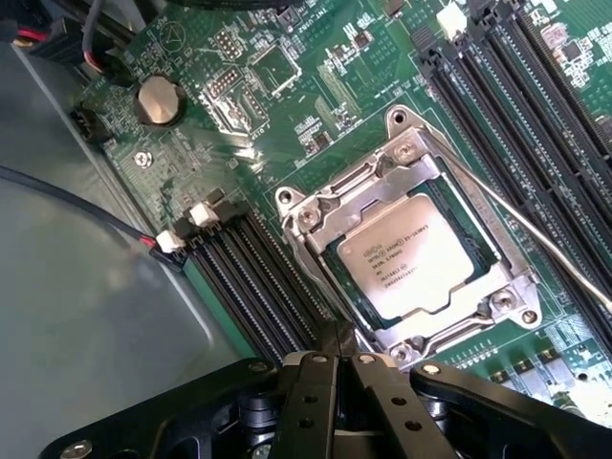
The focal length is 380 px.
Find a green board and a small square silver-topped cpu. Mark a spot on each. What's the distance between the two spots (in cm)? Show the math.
Green board: at (290, 100), depth ≈ 15.7 cm
Small square silver-topped cpu: at (404, 257), depth ≈ 15.0 cm
Gap across the image ≈ 8.0 cm
Depth gap = 15.7 − 15.0 = 0.7 cm
Distance = √(gap across the image² + depth gap²) = √(8.0² + 0.7²) = 8.0 cm
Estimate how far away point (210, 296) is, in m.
0.179
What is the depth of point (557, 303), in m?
0.147
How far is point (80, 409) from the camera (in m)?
0.109
